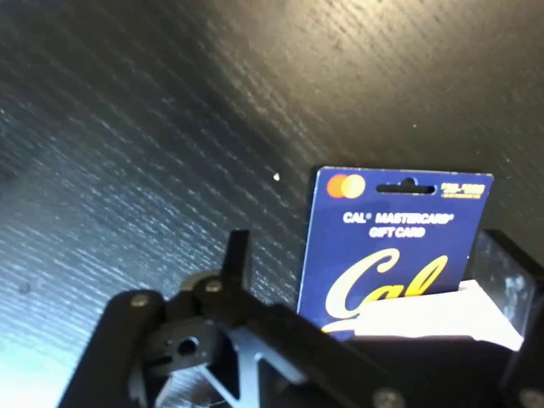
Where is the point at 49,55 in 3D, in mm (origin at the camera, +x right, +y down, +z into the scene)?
(-82, -55, 158)

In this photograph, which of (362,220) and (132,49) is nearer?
(132,49)

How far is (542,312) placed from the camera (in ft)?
0.308

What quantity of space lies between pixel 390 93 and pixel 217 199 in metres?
0.091

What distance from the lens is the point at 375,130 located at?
19.0 centimetres

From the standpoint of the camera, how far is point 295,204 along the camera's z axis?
19.7 centimetres

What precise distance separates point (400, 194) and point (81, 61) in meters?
0.150

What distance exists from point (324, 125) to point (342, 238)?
5.8cm

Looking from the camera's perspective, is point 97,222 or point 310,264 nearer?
point 97,222

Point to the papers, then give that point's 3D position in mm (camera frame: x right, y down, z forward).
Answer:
(433, 314), at (93, 64, 237)

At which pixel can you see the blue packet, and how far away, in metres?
(390,243), 0.213 metres

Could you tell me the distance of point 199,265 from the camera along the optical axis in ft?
0.659

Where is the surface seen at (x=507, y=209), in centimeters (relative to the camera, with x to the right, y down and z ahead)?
(12.7, 0.3, 22.0)

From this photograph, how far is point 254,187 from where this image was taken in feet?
0.624

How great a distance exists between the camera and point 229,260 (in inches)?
5.19

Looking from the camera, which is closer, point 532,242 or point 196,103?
point 196,103

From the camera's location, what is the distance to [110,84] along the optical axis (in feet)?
0.539

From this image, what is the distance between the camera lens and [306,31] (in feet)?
0.553

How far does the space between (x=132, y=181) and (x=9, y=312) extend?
3.35 inches
